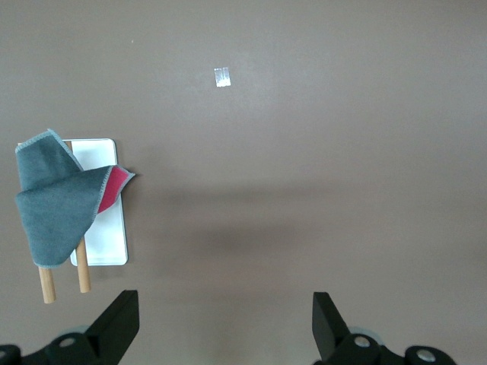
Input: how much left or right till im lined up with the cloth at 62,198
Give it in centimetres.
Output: 24.3 to the left
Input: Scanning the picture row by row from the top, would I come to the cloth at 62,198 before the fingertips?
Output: yes
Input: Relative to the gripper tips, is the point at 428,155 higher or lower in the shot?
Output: higher
